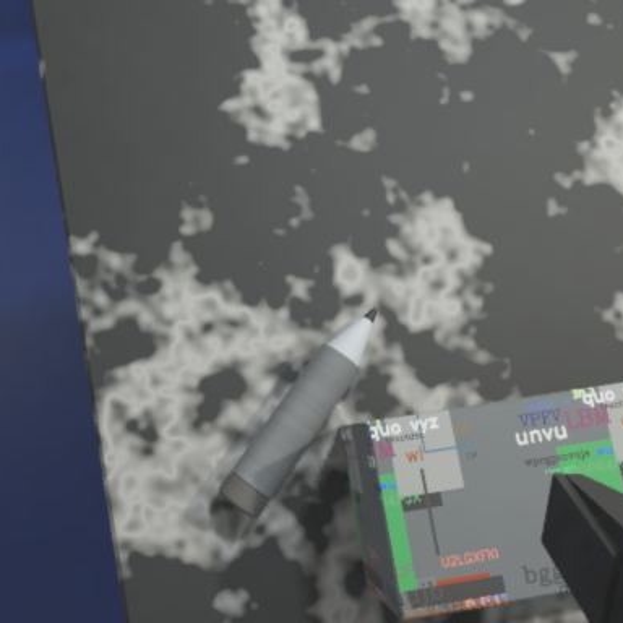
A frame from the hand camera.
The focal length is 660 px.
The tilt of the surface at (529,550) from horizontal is 0 deg.
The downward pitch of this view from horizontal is 77 deg.
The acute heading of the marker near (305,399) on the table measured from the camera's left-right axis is 55 deg.
